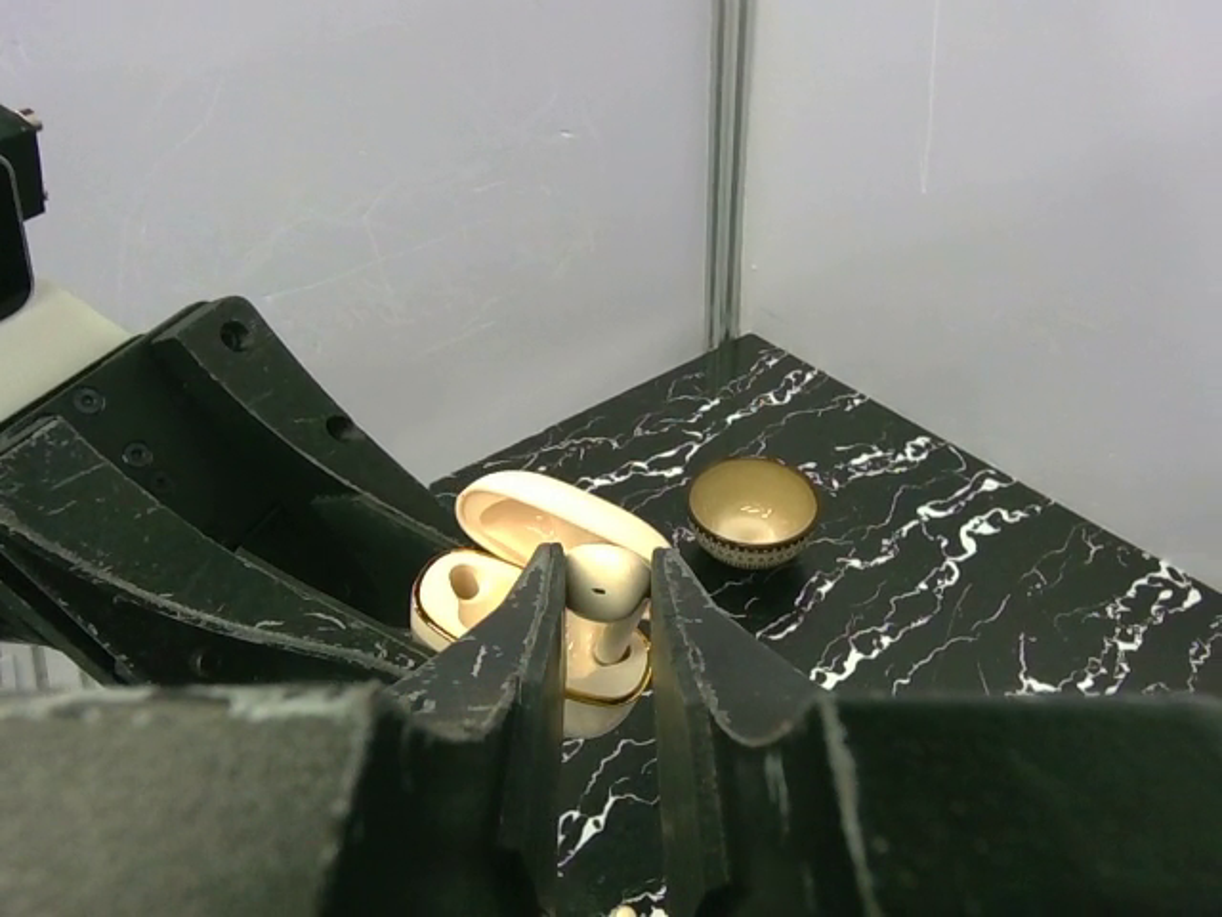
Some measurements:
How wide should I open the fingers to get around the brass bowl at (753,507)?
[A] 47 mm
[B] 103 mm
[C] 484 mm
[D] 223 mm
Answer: B
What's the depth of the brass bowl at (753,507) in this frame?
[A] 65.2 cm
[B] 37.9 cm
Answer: A
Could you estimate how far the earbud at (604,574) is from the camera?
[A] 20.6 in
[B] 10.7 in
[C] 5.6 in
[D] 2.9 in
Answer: C
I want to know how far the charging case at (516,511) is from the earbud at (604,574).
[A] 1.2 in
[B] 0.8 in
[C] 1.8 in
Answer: A
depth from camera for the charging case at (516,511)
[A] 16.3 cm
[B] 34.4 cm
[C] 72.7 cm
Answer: A
